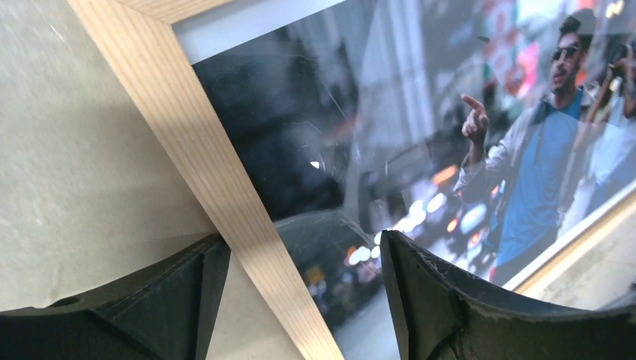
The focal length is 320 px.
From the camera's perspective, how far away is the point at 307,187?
156 millimetres

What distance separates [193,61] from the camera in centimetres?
11.3

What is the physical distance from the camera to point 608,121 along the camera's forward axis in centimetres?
26.9

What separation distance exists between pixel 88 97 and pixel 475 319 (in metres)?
0.13

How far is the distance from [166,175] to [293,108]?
58 mm

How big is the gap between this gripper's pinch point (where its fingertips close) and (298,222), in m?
0.01

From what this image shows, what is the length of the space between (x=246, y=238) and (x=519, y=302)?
0.364ft

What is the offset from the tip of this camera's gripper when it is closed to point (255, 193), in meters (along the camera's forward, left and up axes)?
(-0.005, 0.022, 0.020)

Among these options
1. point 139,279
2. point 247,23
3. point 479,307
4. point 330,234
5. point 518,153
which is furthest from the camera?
point 518,153

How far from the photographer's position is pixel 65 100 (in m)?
0.10

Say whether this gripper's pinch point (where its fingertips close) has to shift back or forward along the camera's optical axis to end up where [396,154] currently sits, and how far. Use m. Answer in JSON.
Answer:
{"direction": "forward", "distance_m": 0.026}

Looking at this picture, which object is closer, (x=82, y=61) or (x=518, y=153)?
(x=82, y=61)

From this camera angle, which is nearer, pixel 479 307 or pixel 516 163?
pixel 479 307

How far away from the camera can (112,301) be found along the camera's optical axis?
0.07 metres

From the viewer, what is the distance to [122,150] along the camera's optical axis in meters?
0.12

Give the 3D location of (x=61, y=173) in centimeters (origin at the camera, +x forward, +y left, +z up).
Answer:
(11.0, 9.0, 0.3)

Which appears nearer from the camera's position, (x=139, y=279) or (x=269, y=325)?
(x=139, y=279)

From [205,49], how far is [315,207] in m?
0.09

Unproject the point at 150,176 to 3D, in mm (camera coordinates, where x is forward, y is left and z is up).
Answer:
(124, 67, 3)

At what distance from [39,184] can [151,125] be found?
42 mm

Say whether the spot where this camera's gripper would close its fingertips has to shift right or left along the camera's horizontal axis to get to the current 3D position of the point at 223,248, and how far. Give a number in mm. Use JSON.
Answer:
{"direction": "left", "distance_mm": 35}

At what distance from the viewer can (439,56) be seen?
0.16 meters

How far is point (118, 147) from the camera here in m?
0.12

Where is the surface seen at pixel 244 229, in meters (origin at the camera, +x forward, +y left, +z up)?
(0.146, 0.035, -0.021)

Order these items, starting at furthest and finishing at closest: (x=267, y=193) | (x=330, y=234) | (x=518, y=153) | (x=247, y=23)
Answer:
(x=518, y=153)
(x=330, y=234)
(x=267, y=193)
(x=247, y=23)

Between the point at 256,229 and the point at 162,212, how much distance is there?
0.134 ft

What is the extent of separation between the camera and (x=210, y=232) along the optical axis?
0.14m
